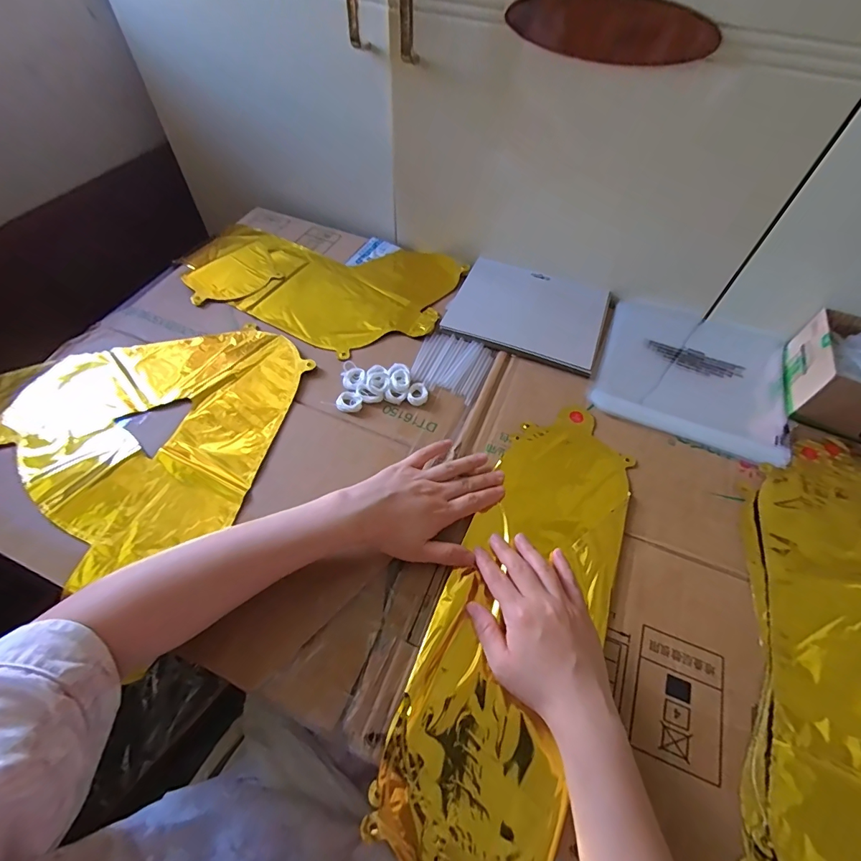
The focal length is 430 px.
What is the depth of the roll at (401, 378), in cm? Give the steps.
Endpoints: (399, 363), (399, 393)
Physical size ≈ 3.4 cm
Size in pixels = 393 - 363 = 30 px
Depth = focal length × physical size / size in pixels = 430 × 3.4 / 30 = 48.7 cm
